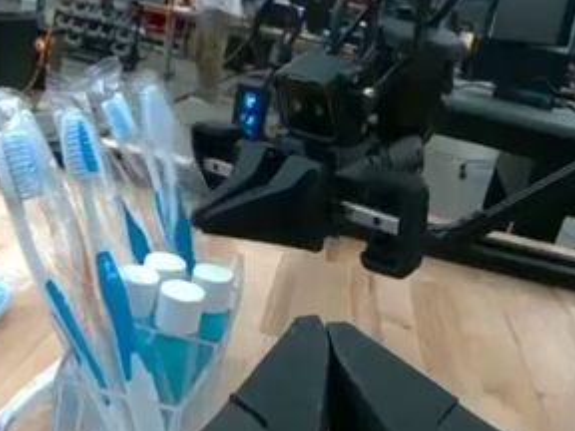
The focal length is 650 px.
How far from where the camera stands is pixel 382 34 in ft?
1.307

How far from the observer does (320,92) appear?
1.266 ft

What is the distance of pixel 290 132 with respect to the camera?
403 mm

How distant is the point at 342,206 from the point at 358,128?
4.9 centimetres

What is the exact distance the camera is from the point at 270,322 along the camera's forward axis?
46.8 cm

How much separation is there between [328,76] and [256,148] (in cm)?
6.1

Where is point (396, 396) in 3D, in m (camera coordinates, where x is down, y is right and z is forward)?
(0.022, 0.013, 0.077)

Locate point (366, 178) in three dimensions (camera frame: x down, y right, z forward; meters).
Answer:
(-0.022, 0.047, 0.390)

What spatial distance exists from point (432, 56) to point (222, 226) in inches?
6.64

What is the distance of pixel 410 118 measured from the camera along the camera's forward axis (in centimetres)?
41.1

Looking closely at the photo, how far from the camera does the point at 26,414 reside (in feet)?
1.024

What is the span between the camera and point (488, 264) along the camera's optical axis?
674mm

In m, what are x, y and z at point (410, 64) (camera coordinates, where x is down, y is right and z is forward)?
(-0.092, 0.074, 0.399)

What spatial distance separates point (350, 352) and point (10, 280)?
0.372m

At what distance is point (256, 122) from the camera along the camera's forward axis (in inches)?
16.01

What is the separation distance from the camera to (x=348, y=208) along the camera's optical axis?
15.54 inches
